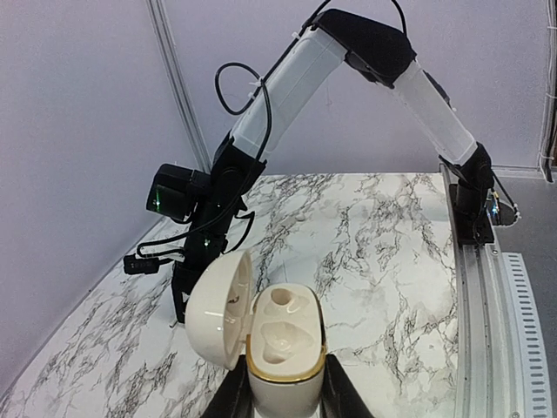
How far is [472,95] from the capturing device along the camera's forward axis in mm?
548

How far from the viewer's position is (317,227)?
0.575m

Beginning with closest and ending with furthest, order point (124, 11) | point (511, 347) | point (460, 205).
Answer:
1. point (511, 347)
2. point (460, 205)
3. point (124, 11)

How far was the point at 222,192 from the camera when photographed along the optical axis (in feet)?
1.247

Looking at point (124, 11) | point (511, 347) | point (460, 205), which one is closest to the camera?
point (511, 347)

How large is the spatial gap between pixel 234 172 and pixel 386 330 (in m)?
0.286

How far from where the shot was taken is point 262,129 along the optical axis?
348 mm

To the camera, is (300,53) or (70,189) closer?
(300,53)

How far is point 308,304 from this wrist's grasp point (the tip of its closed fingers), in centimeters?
2.4

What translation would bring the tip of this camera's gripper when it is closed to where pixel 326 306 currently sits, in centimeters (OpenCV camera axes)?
(6.2, 7.9, 31.8)

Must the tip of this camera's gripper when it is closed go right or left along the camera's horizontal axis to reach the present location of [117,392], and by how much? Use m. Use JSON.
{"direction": "left", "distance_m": 0.249}

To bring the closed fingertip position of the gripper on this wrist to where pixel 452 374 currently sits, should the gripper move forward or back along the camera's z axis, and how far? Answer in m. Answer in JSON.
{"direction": "forward", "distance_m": 0.177}

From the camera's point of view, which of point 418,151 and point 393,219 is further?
point 418,151

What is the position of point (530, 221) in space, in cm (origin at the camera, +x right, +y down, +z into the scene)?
(47.6, 1.3, 43.0)

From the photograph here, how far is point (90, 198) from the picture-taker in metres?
0.596

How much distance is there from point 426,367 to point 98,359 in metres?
0.502

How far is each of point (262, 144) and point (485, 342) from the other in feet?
1.248

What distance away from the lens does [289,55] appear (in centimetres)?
31.9

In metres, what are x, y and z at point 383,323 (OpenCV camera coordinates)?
(0.134, 0.145, 0.361)

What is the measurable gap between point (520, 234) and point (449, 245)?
152 mm

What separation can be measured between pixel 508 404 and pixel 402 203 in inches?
16.97

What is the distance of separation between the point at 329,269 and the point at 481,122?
1.689 feet

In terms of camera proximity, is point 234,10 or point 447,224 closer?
point 447,224

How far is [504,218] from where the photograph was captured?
45.8cm

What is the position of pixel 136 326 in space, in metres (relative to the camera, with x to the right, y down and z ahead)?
(-0.260, 0.197, 0.447)

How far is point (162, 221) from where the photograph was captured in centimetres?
75.6

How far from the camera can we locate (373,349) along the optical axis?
0.333m
